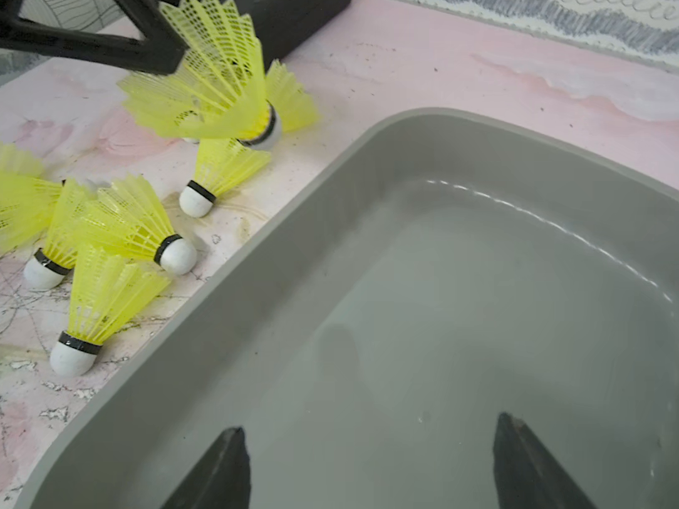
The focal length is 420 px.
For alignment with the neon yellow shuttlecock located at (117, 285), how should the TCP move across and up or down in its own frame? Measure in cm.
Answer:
left: 16.8 / down: 7.9
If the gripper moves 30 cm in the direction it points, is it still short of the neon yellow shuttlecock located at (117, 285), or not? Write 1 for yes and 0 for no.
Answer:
0
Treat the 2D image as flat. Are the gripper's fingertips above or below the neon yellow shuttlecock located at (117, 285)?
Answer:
below
